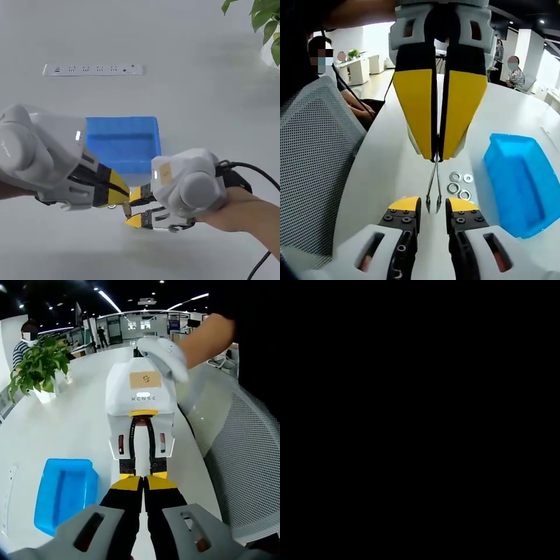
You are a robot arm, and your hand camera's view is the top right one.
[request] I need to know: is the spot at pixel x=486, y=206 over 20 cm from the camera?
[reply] no
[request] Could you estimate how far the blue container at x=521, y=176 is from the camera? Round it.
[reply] approx. 17 cm
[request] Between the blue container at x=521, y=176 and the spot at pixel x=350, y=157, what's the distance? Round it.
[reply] approx. 33 cm
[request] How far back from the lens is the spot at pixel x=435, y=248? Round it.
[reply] approx. 10 cm
